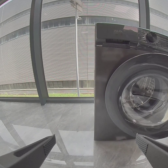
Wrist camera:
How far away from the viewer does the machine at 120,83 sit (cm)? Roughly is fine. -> 42 centimetres
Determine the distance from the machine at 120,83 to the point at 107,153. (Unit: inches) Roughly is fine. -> 22 inches
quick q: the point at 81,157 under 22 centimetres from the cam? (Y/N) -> N
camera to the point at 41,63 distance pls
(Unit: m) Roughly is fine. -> 1.20 metres
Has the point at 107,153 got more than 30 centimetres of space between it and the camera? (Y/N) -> Y
